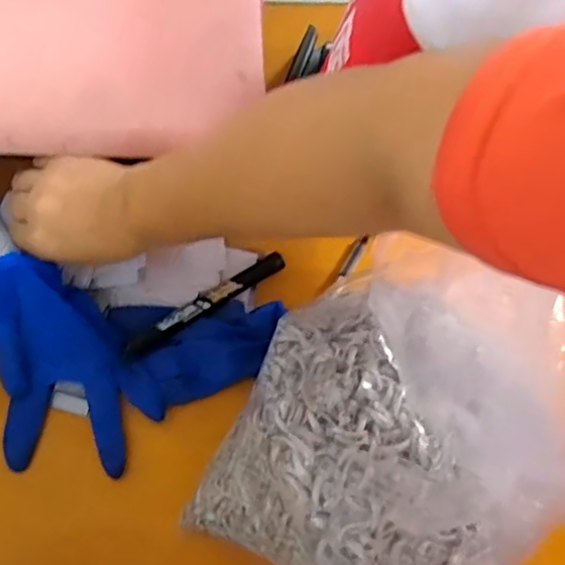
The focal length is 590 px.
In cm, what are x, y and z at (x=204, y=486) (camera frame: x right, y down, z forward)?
(-5.6, 14.5, 40.6)

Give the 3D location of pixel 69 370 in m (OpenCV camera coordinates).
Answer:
(-0.159, 0.066, 0.420)

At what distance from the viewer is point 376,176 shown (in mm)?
256

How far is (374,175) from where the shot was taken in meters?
0.257

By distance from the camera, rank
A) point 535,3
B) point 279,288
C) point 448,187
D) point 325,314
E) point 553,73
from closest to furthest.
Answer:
1. point 553,73
2. point 448,187
3. point 535,3
4. point 325,314
5. point 279,288

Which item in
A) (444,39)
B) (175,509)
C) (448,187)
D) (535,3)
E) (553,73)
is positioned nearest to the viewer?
(553,73)

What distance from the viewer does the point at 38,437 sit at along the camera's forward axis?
41.8 centimetres

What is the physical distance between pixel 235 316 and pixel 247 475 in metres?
0.134

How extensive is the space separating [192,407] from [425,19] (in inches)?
11.57

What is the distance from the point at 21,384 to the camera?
1.363ft

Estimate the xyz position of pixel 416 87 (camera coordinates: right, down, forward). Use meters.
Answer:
(0.050, -0.074, 0.239)

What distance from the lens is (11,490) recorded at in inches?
15.83

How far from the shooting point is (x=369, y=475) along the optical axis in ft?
1.036

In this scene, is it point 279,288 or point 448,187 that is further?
point 279,288

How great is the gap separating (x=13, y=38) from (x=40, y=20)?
0.024 m

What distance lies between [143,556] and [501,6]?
0.395m

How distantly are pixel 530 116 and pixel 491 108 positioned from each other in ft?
0.043

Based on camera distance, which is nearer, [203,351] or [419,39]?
[419,39]

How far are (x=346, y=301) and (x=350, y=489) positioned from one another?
0.119m

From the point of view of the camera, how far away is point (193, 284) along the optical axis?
1.543ft

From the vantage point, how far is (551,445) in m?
0.266

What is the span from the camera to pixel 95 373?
422mm

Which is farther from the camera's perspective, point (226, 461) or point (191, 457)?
point (191, 457)
